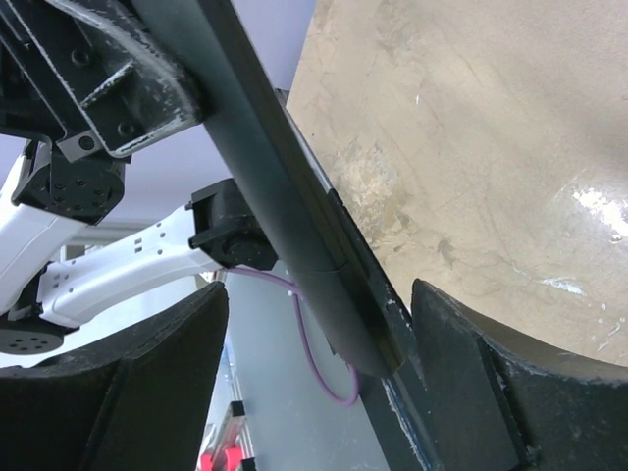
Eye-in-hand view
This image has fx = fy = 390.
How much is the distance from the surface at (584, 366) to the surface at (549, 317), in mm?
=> 179 millimetres
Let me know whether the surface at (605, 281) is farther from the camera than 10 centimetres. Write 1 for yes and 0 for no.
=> 1
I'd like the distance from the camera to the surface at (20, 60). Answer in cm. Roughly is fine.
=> 15 centimetres
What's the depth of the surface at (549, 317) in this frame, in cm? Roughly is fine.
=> 23 centimetres
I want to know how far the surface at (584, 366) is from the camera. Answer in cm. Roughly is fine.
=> 7 centimetres
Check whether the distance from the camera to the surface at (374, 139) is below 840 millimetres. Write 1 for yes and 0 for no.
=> 1
